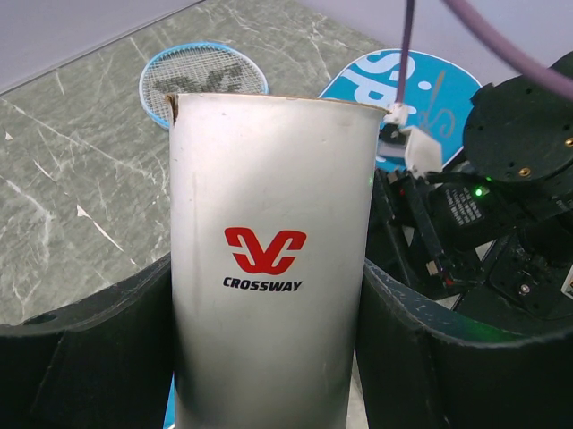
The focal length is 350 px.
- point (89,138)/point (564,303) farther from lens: Point (89,138)
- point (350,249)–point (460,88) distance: 58.6 centimeters
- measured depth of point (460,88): 56.9 centimeters
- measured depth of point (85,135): 51.6 centimeters
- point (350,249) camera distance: 9.7 centimeters
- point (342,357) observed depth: 10.7 centimeters
